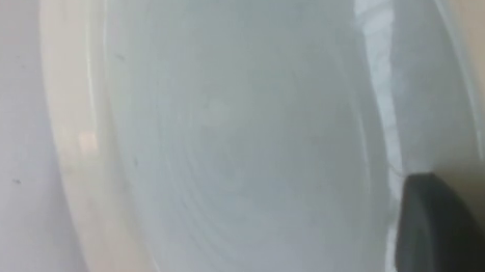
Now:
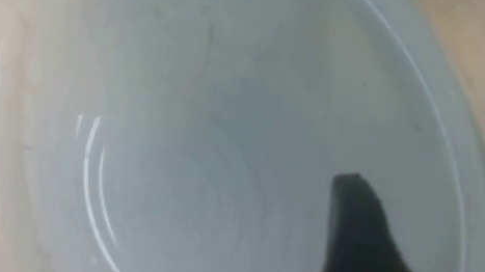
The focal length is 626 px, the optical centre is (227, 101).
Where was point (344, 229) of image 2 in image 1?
on the gripper
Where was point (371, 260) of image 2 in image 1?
on the gripper
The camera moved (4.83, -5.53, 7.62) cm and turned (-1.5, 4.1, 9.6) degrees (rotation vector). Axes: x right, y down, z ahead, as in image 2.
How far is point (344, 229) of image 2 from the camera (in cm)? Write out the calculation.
Match in image 1: it moves with the camera, so can't triangulate
Depth: about 9.2 cm
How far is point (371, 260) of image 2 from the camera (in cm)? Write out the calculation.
Match in image 1: it moves with the camera, so can't triangulate
Depth: about 8.3 cm
